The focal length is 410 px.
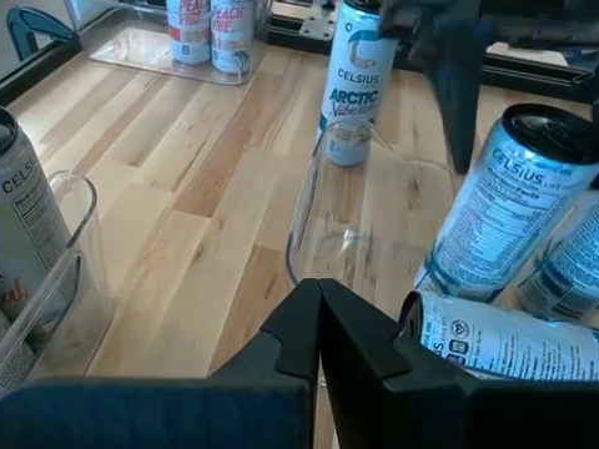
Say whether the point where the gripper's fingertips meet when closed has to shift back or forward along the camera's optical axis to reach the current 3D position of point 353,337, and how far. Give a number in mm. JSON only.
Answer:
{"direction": "back", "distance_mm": 38}

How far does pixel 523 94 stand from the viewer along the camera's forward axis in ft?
1.978

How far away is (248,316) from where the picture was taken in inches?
11.74

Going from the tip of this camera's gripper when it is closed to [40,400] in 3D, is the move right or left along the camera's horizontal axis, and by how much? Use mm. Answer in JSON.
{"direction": "left", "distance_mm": 29}

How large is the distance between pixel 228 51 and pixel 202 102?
0.080 meters

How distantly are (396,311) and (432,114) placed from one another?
31.7 cm

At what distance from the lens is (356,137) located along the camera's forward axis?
409 millimetres

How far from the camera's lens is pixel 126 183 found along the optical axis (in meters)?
0.378

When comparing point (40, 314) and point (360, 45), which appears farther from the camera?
point (360, 45)

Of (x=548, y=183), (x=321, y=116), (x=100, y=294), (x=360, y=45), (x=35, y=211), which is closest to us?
(x=35, y=211)

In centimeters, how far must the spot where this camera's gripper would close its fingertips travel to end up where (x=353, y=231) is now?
26.4

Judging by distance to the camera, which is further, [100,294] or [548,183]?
[100,294]

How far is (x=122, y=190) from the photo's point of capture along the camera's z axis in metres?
0.372

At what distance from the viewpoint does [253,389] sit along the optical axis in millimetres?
35

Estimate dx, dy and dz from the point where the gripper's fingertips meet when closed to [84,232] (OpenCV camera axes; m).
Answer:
(-0.119, -0.016, 0.096)

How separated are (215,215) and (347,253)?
0.403ft

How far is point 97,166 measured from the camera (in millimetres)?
389

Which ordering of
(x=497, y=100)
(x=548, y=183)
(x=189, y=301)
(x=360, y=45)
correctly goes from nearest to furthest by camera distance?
(x=548, y=183)
(x=189, y=301)
(x=360, y=45)
(x=497, y=100)

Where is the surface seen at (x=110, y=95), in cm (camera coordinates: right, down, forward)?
(-22.7, -15.5, 47.7)

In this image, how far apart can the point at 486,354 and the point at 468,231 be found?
0.073 m

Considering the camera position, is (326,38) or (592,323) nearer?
(592,323)

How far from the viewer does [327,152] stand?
42.8cm

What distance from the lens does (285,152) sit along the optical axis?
43.9cm

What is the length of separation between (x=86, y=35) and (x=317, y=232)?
437mm

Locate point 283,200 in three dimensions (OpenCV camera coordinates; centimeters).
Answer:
(-1.5, -2.3, 38.9)

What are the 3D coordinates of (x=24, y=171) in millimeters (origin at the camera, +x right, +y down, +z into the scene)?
(-118, -23, 168)

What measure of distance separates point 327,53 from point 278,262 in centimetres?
40.6
